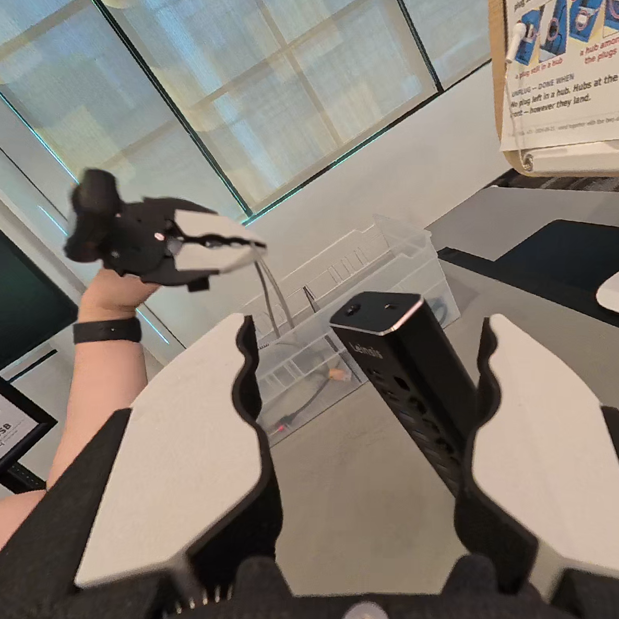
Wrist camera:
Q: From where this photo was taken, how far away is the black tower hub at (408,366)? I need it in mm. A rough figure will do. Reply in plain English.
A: Estimated at 156 mm.
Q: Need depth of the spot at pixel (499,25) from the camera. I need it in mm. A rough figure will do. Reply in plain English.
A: 311 mm, roughly.
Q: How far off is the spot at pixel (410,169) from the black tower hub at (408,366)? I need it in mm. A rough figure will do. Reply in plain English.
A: Close to 3017 mm.
